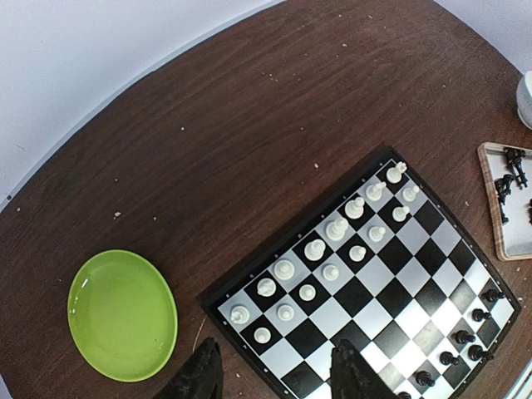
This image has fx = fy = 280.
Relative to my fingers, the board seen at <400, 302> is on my right.
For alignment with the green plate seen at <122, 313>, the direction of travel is left.
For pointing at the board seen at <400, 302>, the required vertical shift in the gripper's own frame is down.
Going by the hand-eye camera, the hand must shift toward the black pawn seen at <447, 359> down.
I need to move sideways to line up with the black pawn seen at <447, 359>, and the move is 7.3 inches to the right.
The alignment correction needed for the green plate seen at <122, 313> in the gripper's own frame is 6.9 inches to the left and 5.4 inches down.
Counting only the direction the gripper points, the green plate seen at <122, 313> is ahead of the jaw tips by 5.3 inches.
